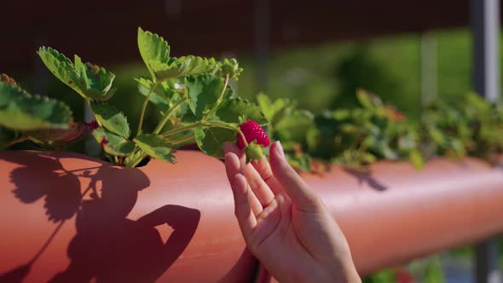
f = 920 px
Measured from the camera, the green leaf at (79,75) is 702 mm away.
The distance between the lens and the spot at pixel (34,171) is 669 mm.
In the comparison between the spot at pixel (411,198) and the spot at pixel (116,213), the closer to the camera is the spot at pixel (116,213).
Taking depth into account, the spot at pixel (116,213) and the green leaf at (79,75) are 110 mm apart.
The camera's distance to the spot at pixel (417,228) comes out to 1031 mm.
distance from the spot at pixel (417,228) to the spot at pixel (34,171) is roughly 506 mm
